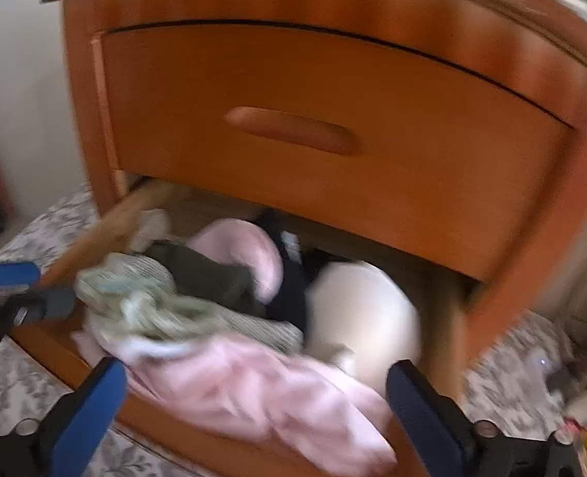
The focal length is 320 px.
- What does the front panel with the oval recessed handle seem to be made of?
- Reddish-brown wood.
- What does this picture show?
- It shows an open wooden drawer holding pink, white, green and dark pieces of fabric, with parts of a gripper at the edges of the view.
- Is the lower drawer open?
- Yes, the lower drawer is pulled open.
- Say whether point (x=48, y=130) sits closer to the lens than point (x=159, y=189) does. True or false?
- False.
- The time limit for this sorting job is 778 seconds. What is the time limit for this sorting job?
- The time limit is 778 seconds.
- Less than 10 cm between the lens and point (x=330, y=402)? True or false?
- False.
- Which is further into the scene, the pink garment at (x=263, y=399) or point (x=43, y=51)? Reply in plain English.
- Given the pink garment at (x=263, y=399) and point (x=43, y=51), the farther one from the lens is point (x=43, y=51).
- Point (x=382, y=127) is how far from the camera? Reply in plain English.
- The camera sees point (x=382, y=127) at a depth of 19.3 cm.
